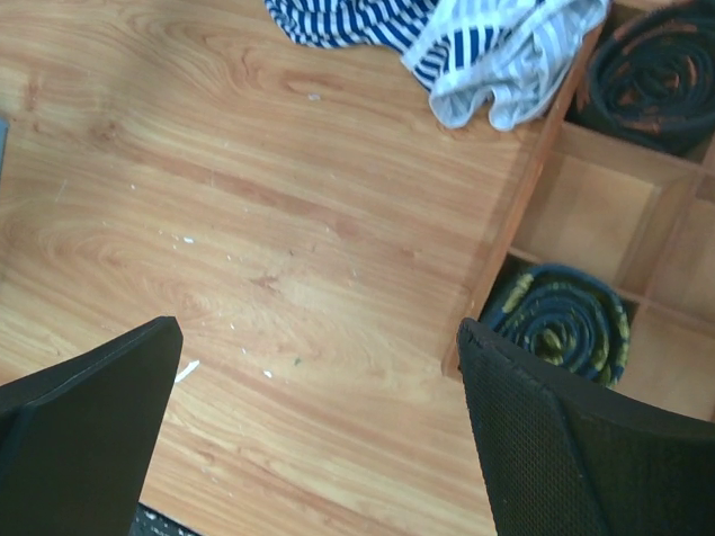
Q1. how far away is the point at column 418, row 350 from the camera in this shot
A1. 35.5 cm

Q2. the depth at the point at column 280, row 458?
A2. 36.5 cm

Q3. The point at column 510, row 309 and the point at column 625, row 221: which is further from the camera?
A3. the point at column 625, row 221

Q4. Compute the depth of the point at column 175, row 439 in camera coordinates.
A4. 37.8 cm

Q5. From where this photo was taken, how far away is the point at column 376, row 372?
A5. 35.8 cm

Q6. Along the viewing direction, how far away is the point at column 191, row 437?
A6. 37.6 cm

